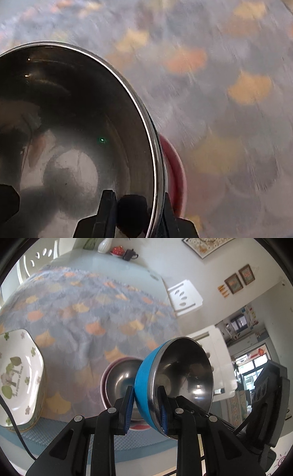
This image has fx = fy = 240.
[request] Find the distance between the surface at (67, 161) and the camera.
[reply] 13.8cm.
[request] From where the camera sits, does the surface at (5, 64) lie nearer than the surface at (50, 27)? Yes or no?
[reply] Yes.
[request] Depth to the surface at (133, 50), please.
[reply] 35.0cm.
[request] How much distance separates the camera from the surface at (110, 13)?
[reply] 40.8cm.
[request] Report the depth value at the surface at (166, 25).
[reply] 35.8cm.
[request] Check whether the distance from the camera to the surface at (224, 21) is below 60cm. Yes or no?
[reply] Yes.
